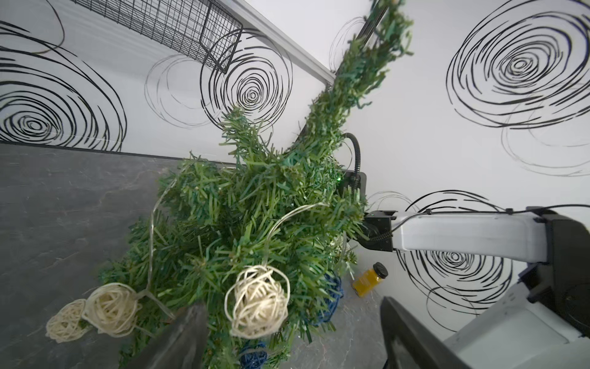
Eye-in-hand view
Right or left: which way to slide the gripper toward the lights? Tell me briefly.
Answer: From the hand's current position, the lights is to the left.
